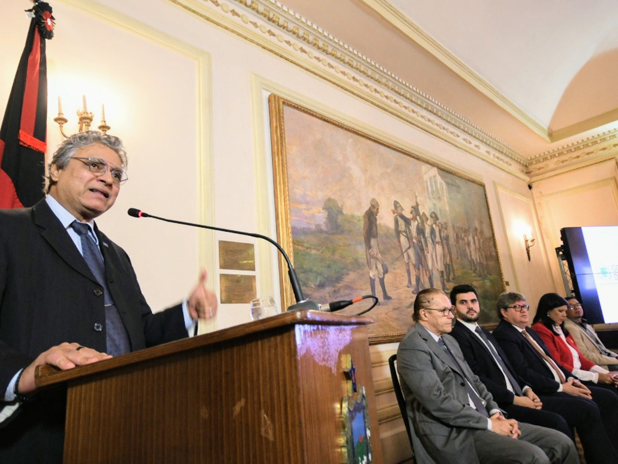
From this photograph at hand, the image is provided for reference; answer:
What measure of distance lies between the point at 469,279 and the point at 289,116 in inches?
121

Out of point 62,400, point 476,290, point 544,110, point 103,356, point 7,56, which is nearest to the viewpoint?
point 103,356

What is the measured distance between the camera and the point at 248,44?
12.1 feet

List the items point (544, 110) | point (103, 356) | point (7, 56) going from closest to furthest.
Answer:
point (103, 356)
point (7, 56)
point (544, 110)

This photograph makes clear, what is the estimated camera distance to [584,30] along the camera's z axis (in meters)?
5.48

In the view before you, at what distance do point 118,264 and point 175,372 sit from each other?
78 cm

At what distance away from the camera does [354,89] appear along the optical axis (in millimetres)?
4616

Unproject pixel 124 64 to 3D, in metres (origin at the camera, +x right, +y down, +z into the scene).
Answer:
(-1.20, -1.08, 2.81)

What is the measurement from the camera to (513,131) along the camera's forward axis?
6.78m

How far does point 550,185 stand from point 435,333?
20.9 feet

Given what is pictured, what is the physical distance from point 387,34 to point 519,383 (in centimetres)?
349

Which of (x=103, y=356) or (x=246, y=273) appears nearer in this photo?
(x=103, y=356)

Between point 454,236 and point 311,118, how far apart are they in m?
2.49

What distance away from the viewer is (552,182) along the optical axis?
774 cm

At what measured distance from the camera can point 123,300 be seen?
1230mm

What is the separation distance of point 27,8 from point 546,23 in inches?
206

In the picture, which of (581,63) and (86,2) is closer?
(86,2)

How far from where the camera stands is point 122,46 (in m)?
2.84

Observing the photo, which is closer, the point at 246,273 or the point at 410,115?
the point at 246,273

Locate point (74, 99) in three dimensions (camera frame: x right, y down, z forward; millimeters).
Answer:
(-1370, -770, 2515)

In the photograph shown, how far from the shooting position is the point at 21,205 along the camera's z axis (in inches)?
73.3

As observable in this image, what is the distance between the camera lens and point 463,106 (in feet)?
19.6

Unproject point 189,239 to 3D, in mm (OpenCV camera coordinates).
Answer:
(-783, 50, 2800)
